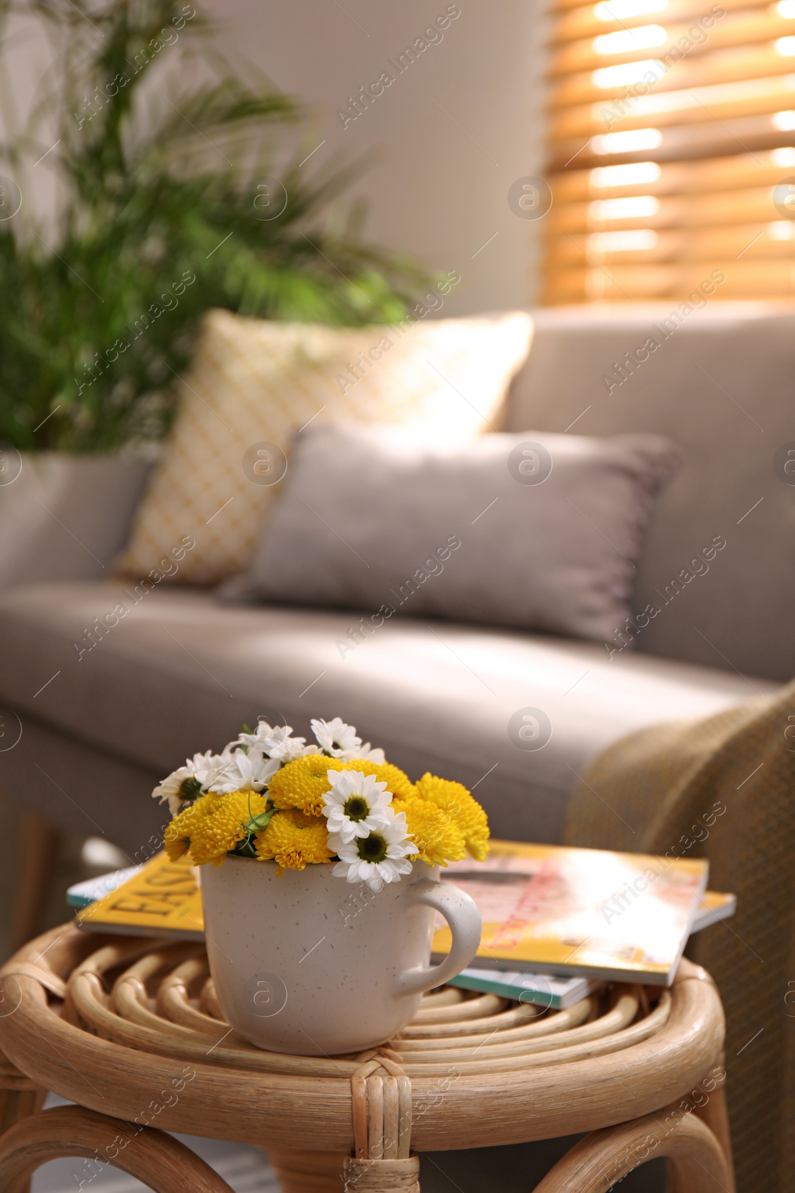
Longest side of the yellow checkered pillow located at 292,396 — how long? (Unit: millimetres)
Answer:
close to 582 mm
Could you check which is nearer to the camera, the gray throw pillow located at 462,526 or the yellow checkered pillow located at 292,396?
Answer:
The gray throw pillow is the nearer one.
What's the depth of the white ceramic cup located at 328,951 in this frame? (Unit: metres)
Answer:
I'd say 0.814 m.
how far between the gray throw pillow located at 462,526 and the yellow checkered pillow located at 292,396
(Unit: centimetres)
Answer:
I'd say 40.1 cm.
